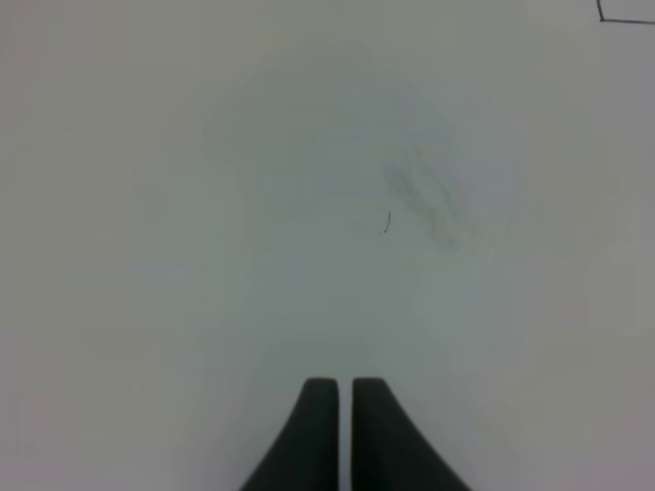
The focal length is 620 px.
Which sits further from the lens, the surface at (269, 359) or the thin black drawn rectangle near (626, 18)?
The thin black drawn rectangle near (626, 18)
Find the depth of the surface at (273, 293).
Around 35.6 cm
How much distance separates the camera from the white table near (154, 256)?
Around 36.5 cm
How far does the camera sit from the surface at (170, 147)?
Around 39.8 cm
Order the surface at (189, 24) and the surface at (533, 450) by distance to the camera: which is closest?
The surface at (533, 450)
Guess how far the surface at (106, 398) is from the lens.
Around 32.9 cm
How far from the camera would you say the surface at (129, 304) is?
Around 35.2 cm
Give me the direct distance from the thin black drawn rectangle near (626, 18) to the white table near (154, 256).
Around 37.2 cm
